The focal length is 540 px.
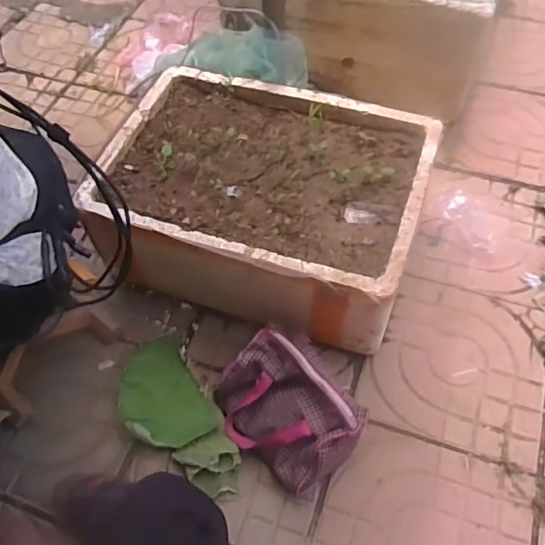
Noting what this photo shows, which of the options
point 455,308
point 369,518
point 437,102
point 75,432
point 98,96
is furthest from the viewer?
point 98,96

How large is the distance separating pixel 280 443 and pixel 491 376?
1.278 feet

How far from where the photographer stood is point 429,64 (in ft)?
3.766

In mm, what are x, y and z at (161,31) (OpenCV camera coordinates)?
(-287, -623, 1395)

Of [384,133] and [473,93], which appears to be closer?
[384,133]

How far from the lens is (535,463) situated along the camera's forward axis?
32.85 inches

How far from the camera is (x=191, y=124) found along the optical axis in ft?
3.373

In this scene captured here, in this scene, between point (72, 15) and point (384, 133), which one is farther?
point (72, 15)

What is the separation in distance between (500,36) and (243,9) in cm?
59.8

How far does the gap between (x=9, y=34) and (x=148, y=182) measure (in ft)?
3.105

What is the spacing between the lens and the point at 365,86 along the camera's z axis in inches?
49.59

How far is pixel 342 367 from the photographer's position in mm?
951

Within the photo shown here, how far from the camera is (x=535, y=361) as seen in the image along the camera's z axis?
931 mm

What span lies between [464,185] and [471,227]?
0.432 ft

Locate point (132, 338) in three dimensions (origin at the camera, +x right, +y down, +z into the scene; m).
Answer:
(-0.264, 0.124, 1.018)

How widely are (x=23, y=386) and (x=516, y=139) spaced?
3.725ft

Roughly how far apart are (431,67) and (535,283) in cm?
50.3

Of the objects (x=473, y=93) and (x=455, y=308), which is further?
(x=473, y=93)

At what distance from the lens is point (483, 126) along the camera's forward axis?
124.5 cm

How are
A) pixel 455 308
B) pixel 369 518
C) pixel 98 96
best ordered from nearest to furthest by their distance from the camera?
pixel 369 518 → pixel 455 308 → pixel 98 96

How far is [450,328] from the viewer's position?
968mm

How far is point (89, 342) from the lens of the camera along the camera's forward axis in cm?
96.1

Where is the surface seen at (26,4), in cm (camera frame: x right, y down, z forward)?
(-73.3, -79.8, 160.4)
